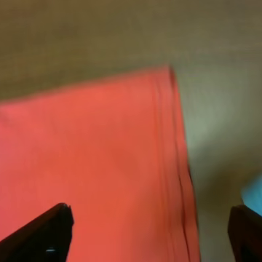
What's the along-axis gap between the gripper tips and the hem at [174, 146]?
0.126 m
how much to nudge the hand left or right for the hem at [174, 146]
0.022 m to the right
